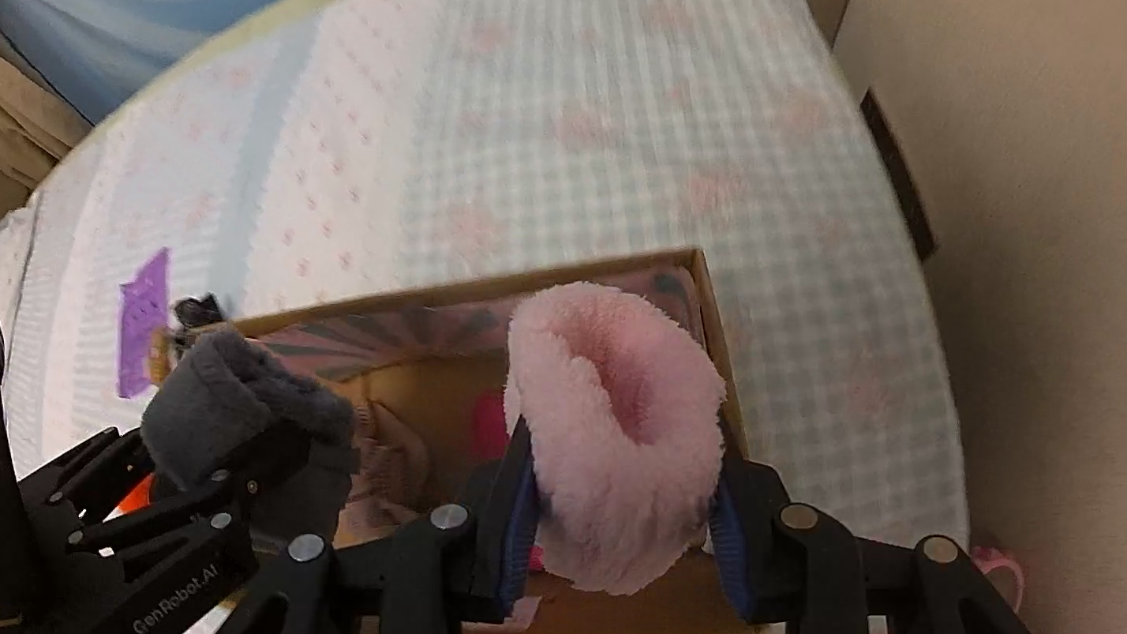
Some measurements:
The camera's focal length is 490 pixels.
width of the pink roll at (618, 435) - 40 millimeters
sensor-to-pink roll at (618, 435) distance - 97 millimeters
